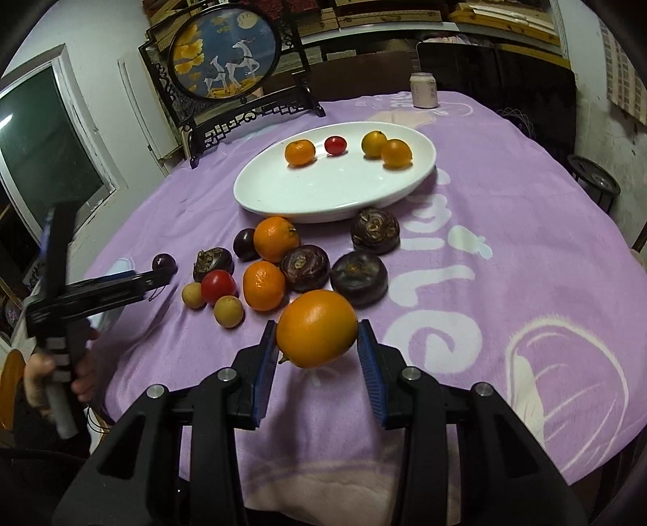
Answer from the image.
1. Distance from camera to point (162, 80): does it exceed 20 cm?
yes
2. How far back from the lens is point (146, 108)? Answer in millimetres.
1036 mm
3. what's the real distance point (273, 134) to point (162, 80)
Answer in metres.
0.378 m
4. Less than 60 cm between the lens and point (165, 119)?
no
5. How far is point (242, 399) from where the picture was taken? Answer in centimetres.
6.7 cm
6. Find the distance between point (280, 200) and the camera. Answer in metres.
0.291 m
